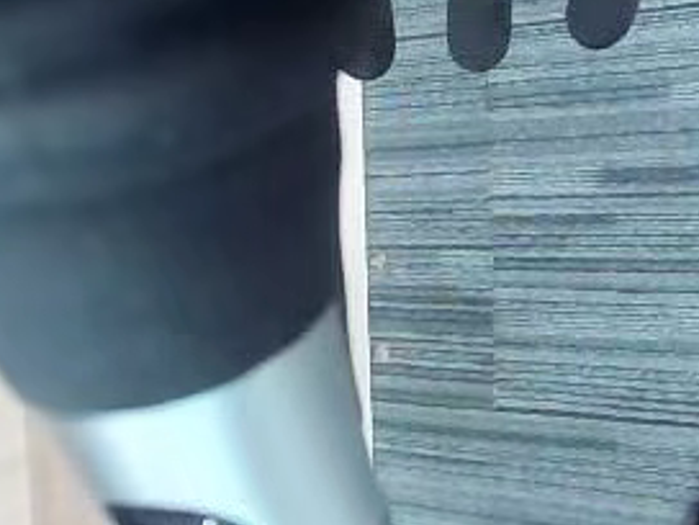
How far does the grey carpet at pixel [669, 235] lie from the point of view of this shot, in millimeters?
Roughly 576 mm.
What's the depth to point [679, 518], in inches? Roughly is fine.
It's 23 in away.
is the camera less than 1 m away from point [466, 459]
Yes.
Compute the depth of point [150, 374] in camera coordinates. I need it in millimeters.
The camera is 45 mm from point [150, 374].
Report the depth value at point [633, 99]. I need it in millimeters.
Roughly 577 mm.
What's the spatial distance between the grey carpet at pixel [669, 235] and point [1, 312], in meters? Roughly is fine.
The distance is about 0.59 m.
